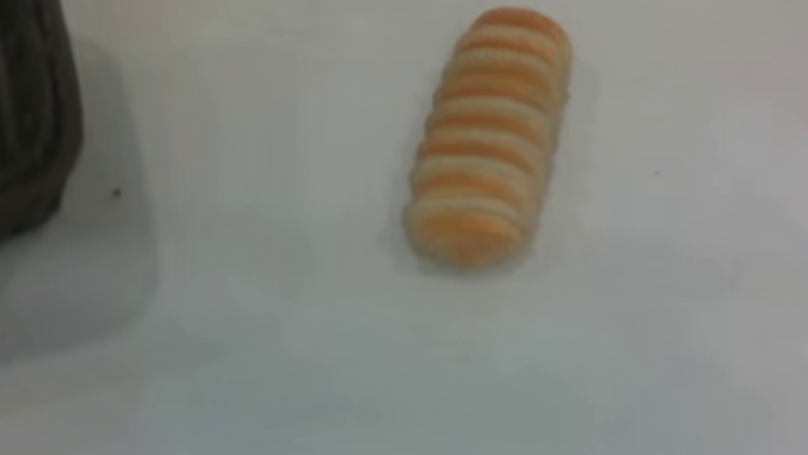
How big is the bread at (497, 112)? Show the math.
Real size ≈ 13.2 cm
Edges: (457, 265), (525, 11)
Size in pixels = √((525 − 457)² + (265 − 11)²) = 263 px
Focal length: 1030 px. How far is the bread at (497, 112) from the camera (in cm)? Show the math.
Depth = focal length × real size ÷ size in pixels = 1030 × 13.2 ÷ 263 = 51.7 cm
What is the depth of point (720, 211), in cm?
50.2
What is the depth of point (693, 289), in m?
0.48
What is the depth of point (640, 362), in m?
0.47
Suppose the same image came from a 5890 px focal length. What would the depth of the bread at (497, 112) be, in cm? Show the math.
Depth = focal length × real size ÷ size in pixels = 5890 × 13.2 ÷ 263 = 295.6 cm
